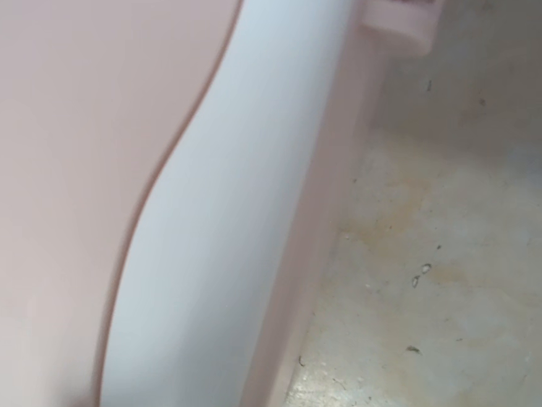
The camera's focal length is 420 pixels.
Guess how far the spot at column 77, row 25 is from the lens.
76 millimetres

Is the spot at column 479, row 178 nearer the camera than the spot at column 1, row 126, or is it the reverse?
the spot at column 1, row 126

Along the viewing direction, how far away is the spot at column 468, row 393?
217 millimetres

Give me the range from the camera to the spot at column 361, row 319.
225 millimetres

What's the depth of the spot at column 362, row 231 in this frame?
222 millimetres

